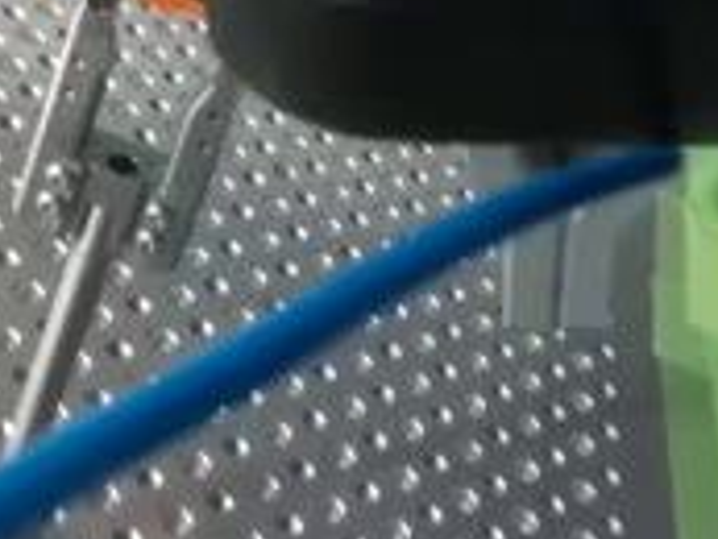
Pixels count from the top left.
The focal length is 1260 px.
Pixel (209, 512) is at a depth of 34.5 centimeters.
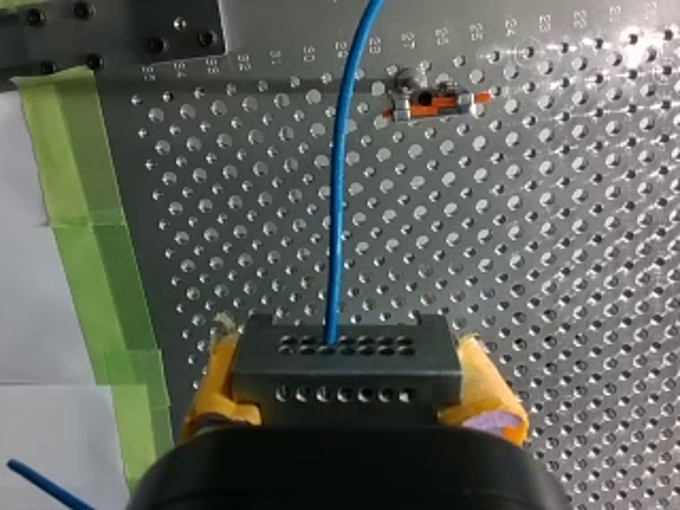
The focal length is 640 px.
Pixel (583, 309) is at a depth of 43.7 centimeters.
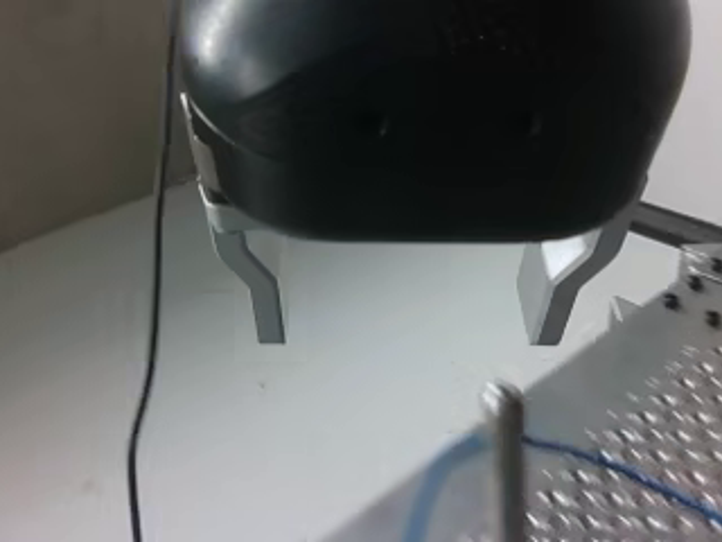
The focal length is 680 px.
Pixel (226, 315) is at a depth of 176.8 centimeters.
